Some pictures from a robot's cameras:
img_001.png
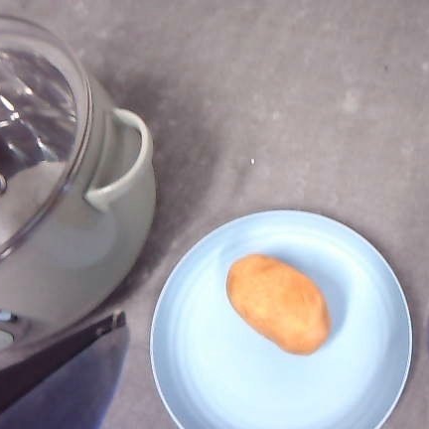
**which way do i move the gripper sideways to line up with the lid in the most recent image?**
left

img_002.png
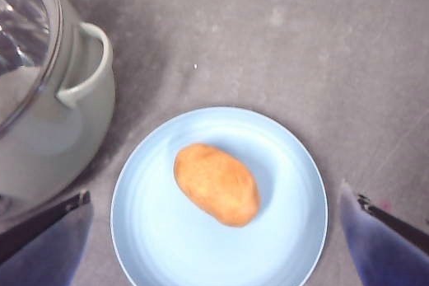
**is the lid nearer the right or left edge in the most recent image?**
left

